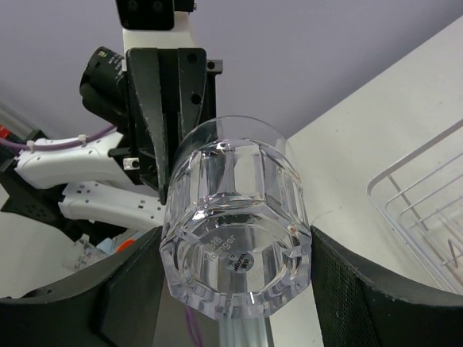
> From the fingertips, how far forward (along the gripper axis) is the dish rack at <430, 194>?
6.8 in ahead.
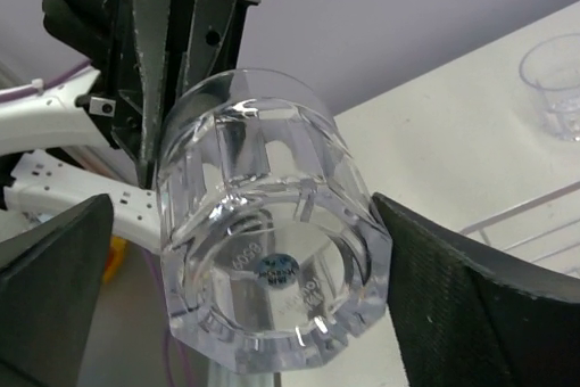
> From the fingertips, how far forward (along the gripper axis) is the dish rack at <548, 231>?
5.0 in ahead.
